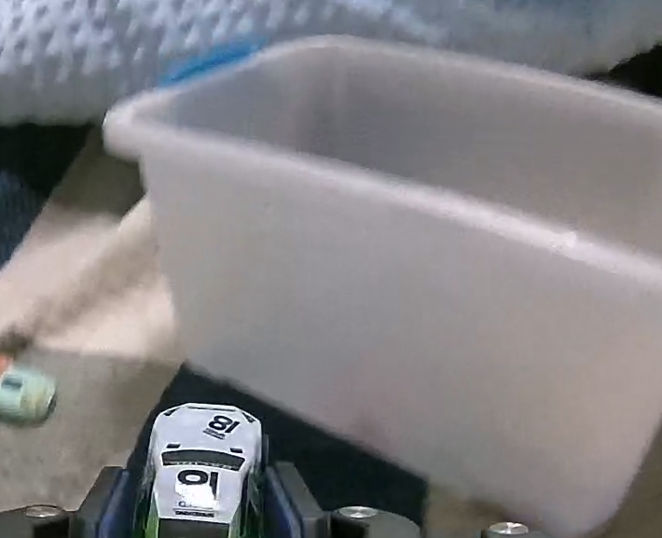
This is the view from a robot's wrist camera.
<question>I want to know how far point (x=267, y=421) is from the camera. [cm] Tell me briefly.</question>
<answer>The distance between the lens and point (x=267, y=421) is 33.1 cm.</answer>
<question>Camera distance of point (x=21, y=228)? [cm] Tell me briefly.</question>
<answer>Point (x=21, y=228) appears at a camera distance of 45.4 cm.</answer>
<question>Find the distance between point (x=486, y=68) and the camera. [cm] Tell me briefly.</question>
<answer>The camera sees point (x=486, y=68) at a depth of 37.1 cm.</answer>
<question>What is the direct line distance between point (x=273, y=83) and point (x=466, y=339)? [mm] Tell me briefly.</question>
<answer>The distance from point (x=273, y=83) to point (x=466, y=339) is 214 mm.</answer>
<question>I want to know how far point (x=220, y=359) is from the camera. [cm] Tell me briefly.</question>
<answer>Point (x=220, y=359) is at a depth of 35.3 cm.</answer>
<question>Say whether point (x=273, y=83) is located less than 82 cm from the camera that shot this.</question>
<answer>yes</answer>
